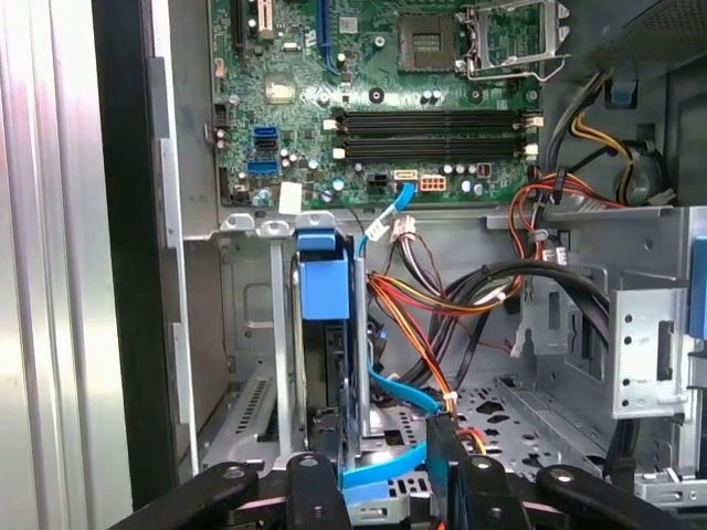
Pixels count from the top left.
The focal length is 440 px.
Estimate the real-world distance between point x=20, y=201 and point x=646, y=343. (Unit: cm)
43.5cm
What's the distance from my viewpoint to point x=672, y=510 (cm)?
20.5cm
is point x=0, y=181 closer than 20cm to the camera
no
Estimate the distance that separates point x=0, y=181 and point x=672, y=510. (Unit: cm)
48.6cm
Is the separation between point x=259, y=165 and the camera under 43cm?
yes
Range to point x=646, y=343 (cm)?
20.3cm
